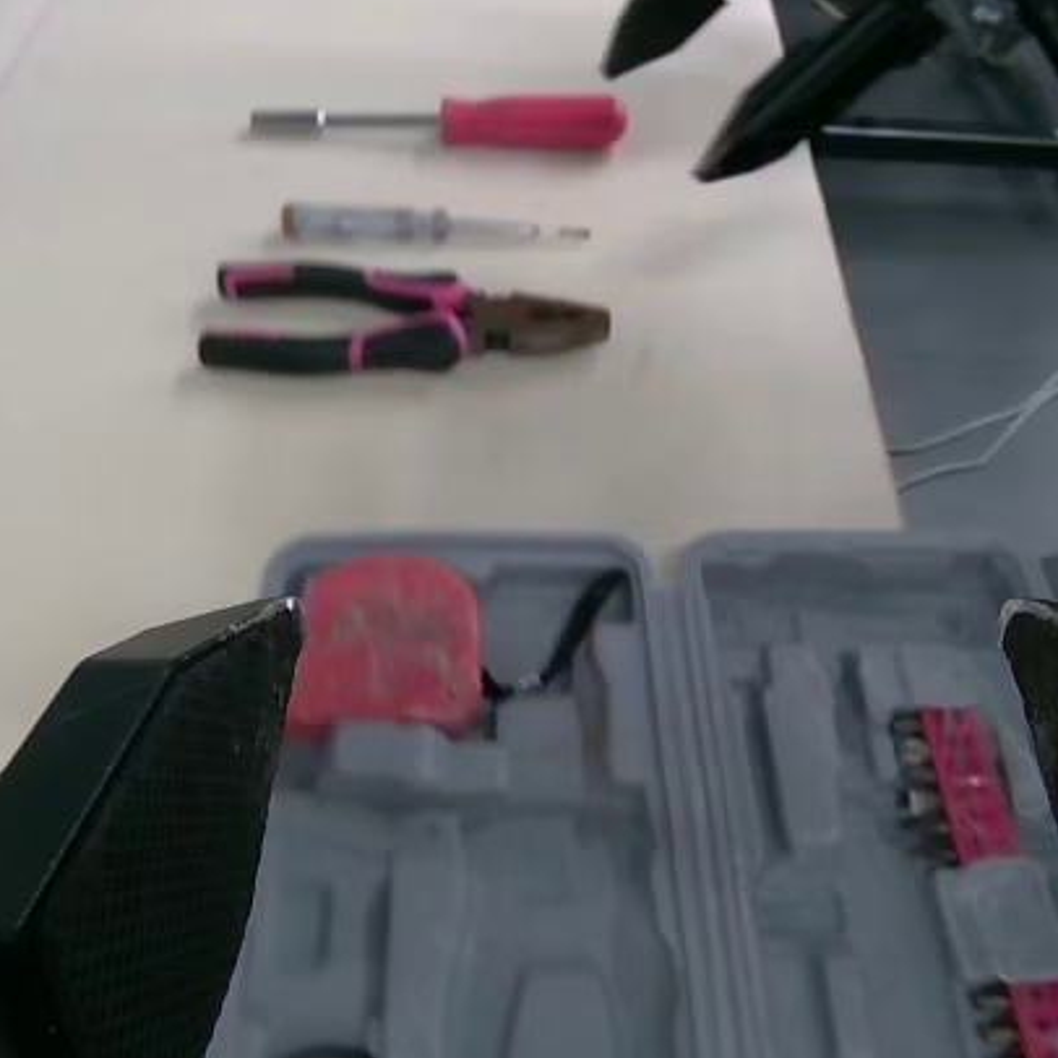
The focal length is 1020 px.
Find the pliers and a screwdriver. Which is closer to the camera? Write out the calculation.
Pliers: pixel (452, 321), depth ≈ 39.0 cm
Screwdriver: pixel (587, 121), depth ≈ 48.0 cm
Compare the depths: 39.0 < 48.0
Closer to the camera: pliers
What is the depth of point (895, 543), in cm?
33.1
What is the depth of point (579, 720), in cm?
30.2
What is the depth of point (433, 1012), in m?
0.251
